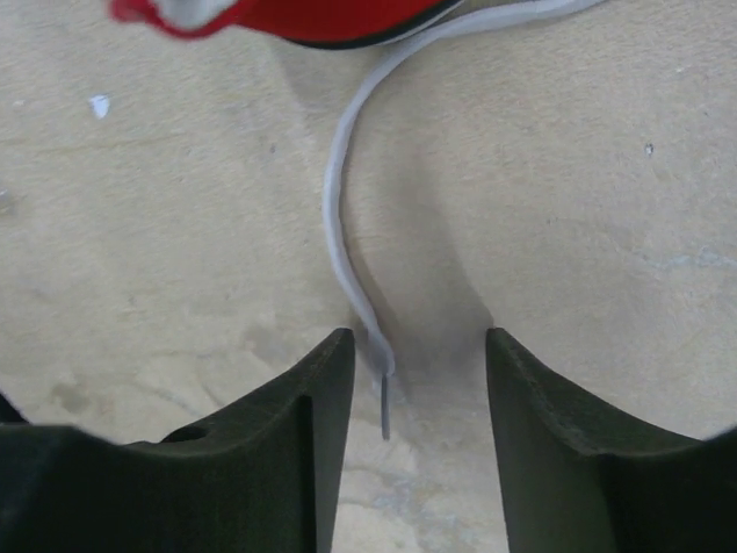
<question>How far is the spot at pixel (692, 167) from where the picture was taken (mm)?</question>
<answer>Approximately 119 mm.</answer>
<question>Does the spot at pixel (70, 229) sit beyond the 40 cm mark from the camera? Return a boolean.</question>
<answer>False</answer>
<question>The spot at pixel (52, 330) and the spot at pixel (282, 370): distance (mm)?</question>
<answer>Approximately 76 mm.</answer>
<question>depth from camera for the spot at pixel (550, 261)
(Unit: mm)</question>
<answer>Approximately 137 mm.</answer>
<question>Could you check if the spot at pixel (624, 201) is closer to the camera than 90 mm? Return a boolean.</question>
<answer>False</answer>
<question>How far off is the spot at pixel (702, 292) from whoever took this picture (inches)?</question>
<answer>Approximately 5.3 in.</answer>
